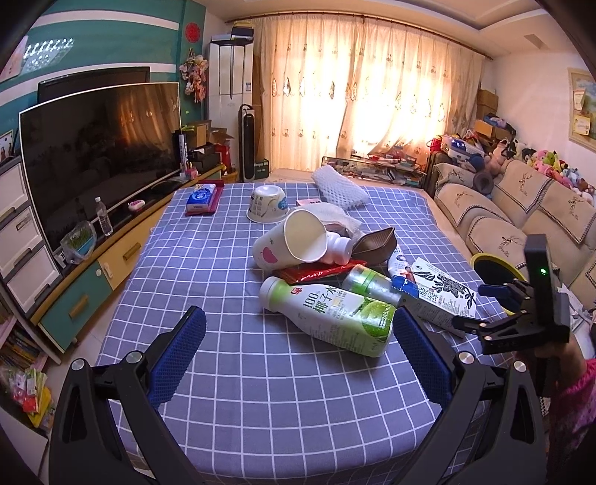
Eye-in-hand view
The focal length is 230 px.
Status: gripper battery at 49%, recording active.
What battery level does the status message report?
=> The status message reports a battery level of 49%.
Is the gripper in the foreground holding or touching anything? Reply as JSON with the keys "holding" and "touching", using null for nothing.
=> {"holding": null, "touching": null}
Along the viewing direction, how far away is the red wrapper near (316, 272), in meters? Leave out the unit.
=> 0.278
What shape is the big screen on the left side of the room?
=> The big screen is a wide rectangle.
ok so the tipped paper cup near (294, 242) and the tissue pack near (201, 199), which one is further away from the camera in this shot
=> tissue pack
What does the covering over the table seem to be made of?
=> Woven fabric
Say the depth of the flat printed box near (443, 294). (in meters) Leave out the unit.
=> 0.257
